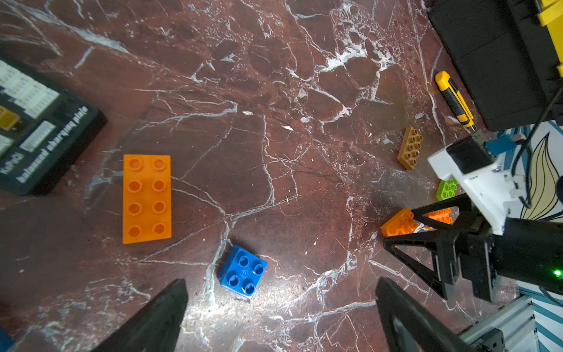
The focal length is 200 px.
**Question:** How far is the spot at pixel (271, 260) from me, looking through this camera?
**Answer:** 205 mm

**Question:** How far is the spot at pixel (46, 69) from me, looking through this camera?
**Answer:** 144 mm

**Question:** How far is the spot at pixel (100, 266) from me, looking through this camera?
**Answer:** 145 mm

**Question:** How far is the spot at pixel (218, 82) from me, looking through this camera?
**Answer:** 201 mm

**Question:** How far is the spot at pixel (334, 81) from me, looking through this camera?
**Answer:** 276 mm

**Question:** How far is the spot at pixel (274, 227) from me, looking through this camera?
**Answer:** 211 mm

